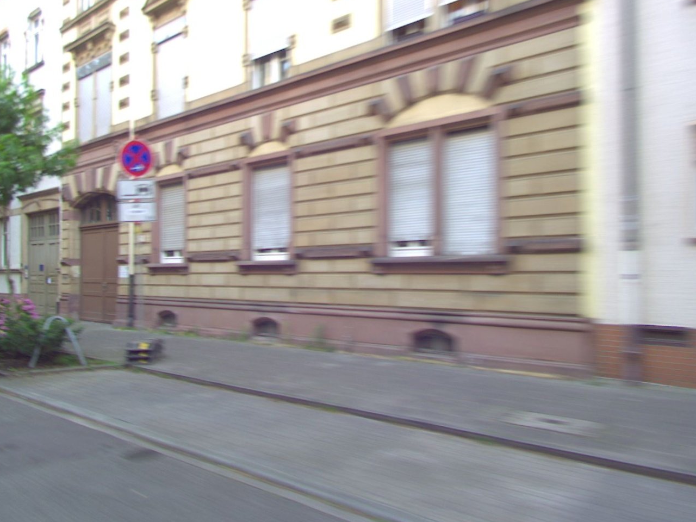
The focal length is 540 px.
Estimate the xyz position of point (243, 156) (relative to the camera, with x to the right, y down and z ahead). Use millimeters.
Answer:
(-2209, -2128, 11225)

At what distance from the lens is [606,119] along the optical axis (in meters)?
7.32

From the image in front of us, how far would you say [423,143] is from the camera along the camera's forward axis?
9.01m

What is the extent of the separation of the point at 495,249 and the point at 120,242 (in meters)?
9.82

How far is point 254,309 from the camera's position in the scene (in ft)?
35.8

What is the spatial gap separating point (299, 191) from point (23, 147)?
4866 millimetres

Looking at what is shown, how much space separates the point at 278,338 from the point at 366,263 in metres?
2.60

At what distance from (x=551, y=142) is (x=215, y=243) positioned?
708 centimetres

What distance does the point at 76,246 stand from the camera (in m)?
15.7

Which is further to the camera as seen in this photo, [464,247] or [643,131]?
[464,247]

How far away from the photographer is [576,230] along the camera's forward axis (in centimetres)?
747

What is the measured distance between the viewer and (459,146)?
8663 mm

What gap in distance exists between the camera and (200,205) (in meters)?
12.0

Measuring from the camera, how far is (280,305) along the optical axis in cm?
1053

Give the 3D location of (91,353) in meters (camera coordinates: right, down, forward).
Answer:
(-4.80, 1.68, 9.73)

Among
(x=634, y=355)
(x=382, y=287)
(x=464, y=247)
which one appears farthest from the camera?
(x=382, y=287)

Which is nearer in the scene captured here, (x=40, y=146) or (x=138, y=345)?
(x=40, y=146)

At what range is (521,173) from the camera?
787 cm

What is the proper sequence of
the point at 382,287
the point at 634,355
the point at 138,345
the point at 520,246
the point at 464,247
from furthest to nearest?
the point at 138,345 > the point at 382,287 > the point at 464,247 > the point at 520,246 > the point at 634,355

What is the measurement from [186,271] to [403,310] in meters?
5.76

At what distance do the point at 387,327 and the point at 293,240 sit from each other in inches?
102

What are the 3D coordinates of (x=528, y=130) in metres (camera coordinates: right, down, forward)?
(2.51, -1.77, 7.89)
